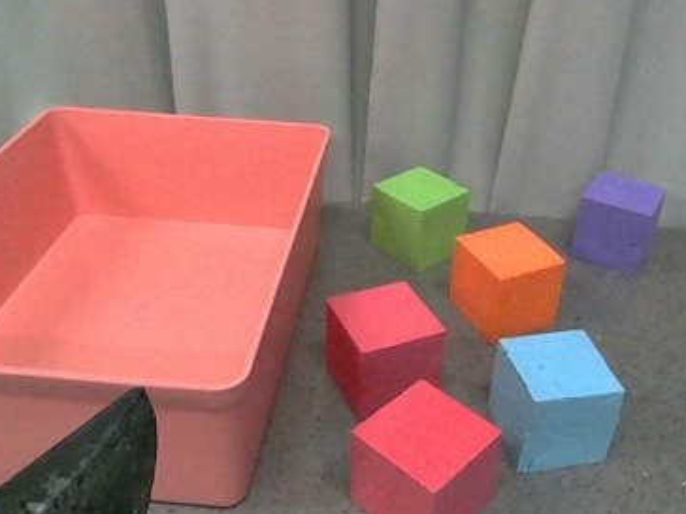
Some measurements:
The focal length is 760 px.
Measured in 3D, the distance from the point at [212, 132] to the point at [17, 151] is fifteen centimetres.
The depth at the point at [191, 204] is sixty-nine centimetres.
The point at [212, 132] appears at a camera distance of sixty-five centimetres.
Between the point at [17, 151] and the point at [343, 467], the one lying at greater depth is the point at [17, 151].
Along the camera's viewing axis, the point at [279, 153] is sixty-five centimetres out.
Seen from the camera, the point at [61, 238] lies at a depth of sixty-seven centimetres.
